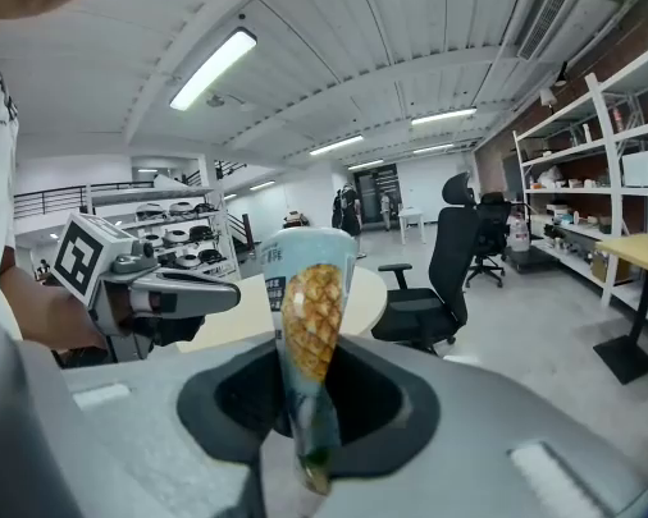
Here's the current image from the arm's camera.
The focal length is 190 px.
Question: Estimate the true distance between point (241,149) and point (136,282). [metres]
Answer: 4.41m.

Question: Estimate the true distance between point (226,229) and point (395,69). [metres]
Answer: 3.37m.

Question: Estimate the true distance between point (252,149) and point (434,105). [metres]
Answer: 3.85m.

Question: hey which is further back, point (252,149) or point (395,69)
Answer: Point (252,149).

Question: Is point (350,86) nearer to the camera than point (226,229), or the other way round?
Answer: Point (350,86).

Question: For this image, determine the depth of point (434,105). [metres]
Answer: 2.76m.

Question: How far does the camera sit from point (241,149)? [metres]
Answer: 3.49m.

